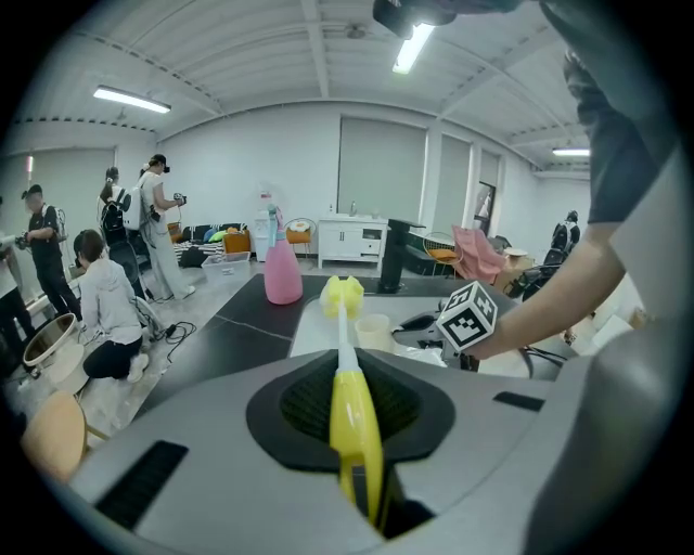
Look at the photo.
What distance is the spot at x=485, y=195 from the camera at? ~280.2 centimeters.
